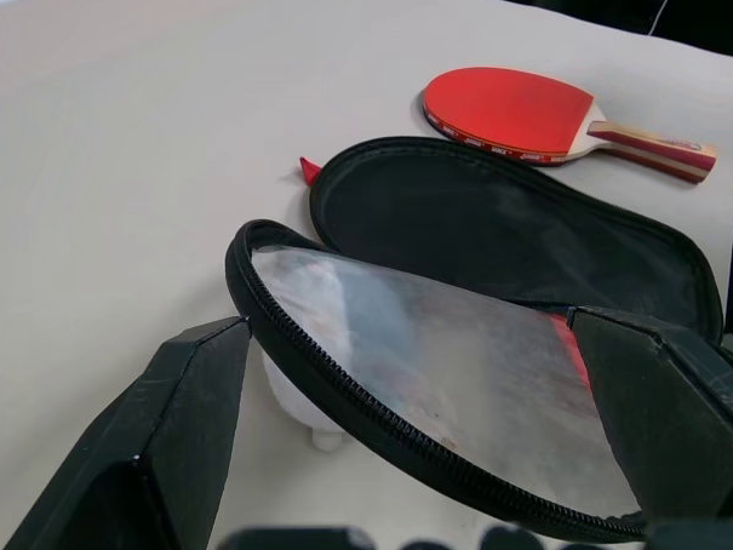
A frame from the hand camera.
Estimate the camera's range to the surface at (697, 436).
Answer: 2.6 inches
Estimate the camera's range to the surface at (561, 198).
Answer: 13.5 inches
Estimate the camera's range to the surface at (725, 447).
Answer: 2.4 inches
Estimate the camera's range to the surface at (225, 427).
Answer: 3.4 inches
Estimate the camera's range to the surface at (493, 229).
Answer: 12.5 inches
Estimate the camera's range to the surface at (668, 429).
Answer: 2.8 inches
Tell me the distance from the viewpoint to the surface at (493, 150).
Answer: 14.7 inches
